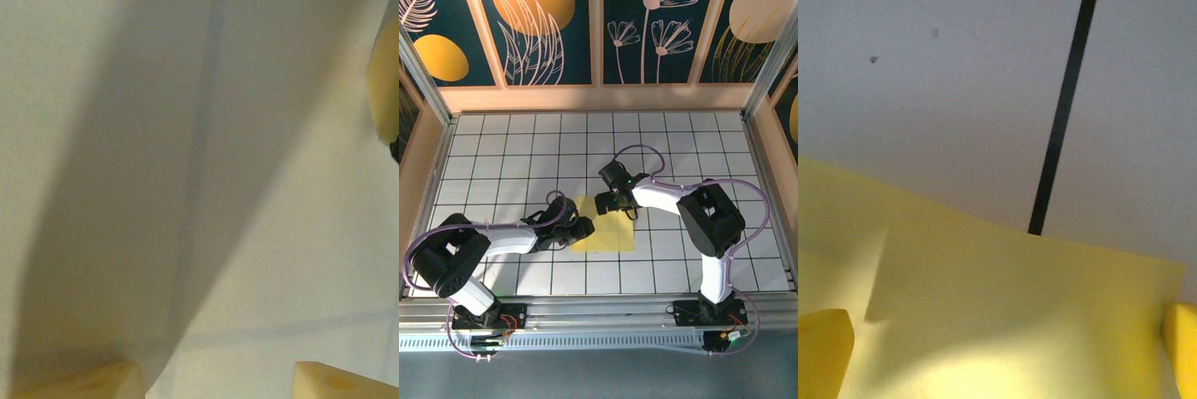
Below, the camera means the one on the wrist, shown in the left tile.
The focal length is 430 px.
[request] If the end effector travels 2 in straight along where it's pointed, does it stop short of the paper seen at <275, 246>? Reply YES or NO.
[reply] NO
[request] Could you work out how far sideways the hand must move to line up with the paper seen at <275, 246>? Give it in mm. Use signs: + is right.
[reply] 16
